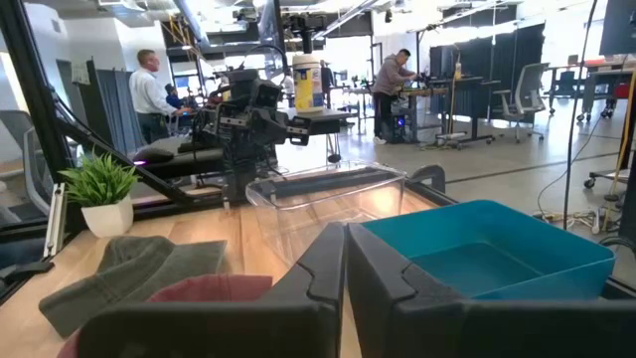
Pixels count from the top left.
To bring the fingertips to the blue bin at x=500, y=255, the gripper must move 9.7 inches right, 7.8 inches down and 11.3 inches forward.
To bring the fingertips to the grey fabric hat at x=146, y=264, the gripper must move 9.7 inches left, 8.2 inches down and 10.9 inches forward.
